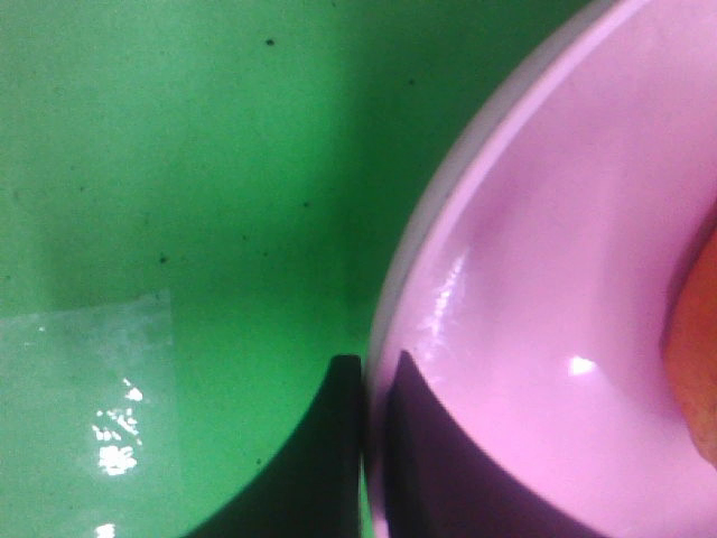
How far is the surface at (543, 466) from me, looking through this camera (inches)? 5.8 inches from the camera.
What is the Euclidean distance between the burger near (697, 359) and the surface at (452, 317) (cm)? approx 6.6 centimeters
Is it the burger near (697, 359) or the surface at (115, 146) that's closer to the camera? Looks like the surface at (115, 146).
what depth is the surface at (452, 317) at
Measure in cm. 12.6 centimeters from the camera.
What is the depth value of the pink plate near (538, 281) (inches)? Approximately 5.3 inches.
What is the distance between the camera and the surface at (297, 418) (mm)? Approximately 150 millimeters.
